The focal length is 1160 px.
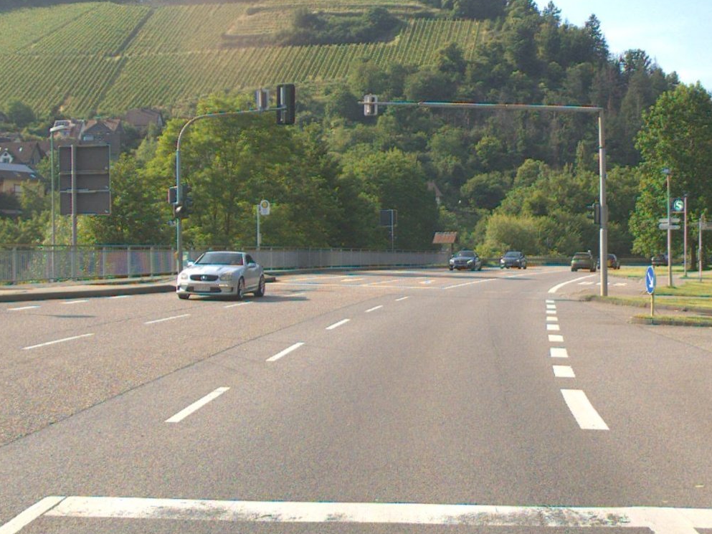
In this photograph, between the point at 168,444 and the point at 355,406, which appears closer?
the point at 168,444

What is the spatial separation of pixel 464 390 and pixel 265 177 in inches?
2258

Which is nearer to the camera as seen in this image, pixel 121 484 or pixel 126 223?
pixel 121 484

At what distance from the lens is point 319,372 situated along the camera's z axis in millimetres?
14560

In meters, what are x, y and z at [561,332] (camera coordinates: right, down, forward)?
(4.08, 1.24, 22.91)

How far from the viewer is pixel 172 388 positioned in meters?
12.5

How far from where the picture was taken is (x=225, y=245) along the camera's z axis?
65.3 m

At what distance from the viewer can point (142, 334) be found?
19637 mm

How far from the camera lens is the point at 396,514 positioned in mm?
6763

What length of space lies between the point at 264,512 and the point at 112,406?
455cm

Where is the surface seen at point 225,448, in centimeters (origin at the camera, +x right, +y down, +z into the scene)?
(-99, 131, 891)

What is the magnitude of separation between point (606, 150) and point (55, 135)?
1861 cm

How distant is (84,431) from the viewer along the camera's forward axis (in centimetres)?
957

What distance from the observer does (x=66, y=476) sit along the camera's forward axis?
7.64 meters

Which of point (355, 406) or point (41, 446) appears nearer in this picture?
point (41, 446)

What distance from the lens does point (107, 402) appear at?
11.3 metres

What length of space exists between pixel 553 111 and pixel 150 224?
26832 mm

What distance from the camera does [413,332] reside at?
21.4 m

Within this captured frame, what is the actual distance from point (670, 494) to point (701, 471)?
1107 mm

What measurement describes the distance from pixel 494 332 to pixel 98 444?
1398 cm

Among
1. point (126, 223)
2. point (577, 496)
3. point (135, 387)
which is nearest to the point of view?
point (577, 496)

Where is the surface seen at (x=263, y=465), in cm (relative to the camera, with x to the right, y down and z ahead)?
(-65, 134, 826)

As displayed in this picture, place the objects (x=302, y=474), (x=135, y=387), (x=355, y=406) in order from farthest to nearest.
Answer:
(x=135, y=387) > (x=355, y=406) > (x=302, y=474)
